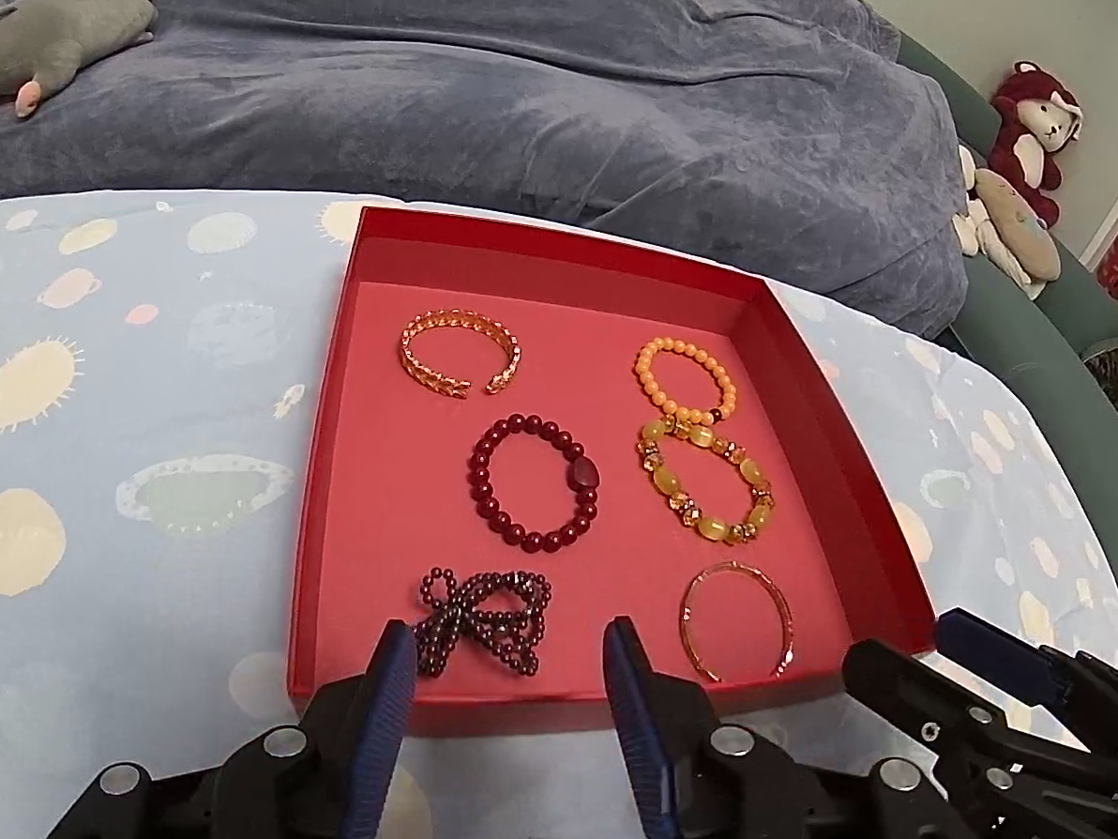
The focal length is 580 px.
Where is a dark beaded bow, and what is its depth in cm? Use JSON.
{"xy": [507, 632], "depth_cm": 19.6}
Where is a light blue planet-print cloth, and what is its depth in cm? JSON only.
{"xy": [34, 433], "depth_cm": 19.5}
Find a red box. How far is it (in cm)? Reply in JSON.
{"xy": [388, 509], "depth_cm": 21.9}
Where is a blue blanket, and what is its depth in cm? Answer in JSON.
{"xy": [560, 47], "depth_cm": 88.1}
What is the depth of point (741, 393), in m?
0.318
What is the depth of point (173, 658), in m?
0.164
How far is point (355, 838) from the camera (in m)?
0.067
